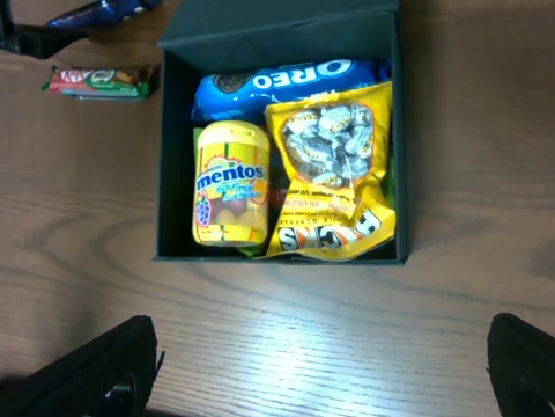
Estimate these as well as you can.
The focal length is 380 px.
Q1. How far in the gripper's pointing direction does the yellow snack packet at x=328, y=129 lie beyond the fingertips in mm?
A1. 220 mm from the fingertips.

Q2. Give the along-axis distance from the fingertip plane to the blue Oreo packet at x=234, y=96. In mm, please.
A2. The blue Oreo packet at x=234, y=96 is 272 mm ahead.

Q3. sideways + vertical offset from gripper axis to the blue Oreo packet at x=234, y=96
In mm, please.
A3. Correction is 75 mm to the left and 22 mm up.

